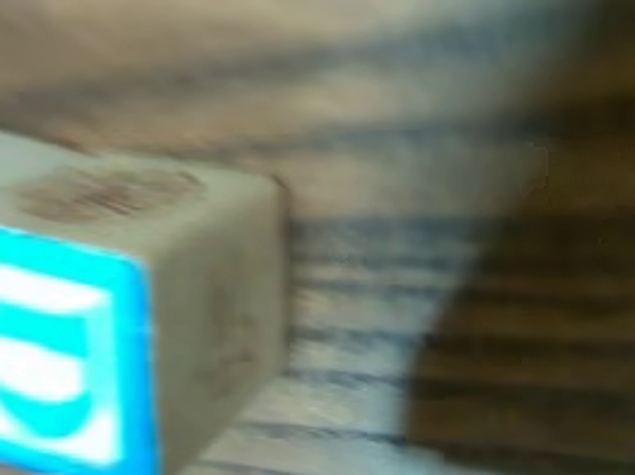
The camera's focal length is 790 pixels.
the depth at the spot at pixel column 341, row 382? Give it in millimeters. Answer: 106 mm
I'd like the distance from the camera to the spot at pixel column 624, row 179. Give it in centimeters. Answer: 8.1 cm
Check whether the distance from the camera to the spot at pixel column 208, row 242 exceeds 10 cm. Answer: No
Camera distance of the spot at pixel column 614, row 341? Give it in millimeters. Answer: 87 mm
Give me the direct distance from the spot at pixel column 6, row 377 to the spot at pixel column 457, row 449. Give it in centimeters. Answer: 5.6 cm
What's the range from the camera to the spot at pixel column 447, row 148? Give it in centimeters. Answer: 8.9 cm
